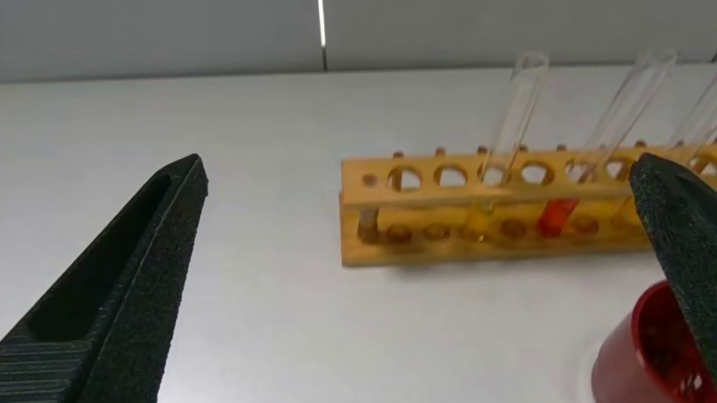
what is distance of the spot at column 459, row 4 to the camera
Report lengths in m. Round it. I'd say 0.50 m.
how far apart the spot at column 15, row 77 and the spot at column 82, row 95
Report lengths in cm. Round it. Roughly 7 cm in a straight line.
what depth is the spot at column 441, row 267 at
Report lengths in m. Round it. It's roughly 0.42 m from the lens.
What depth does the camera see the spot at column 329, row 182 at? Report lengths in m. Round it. 0.47 m.
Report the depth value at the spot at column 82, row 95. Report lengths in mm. 541 mm or so.
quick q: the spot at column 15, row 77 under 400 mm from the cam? No.
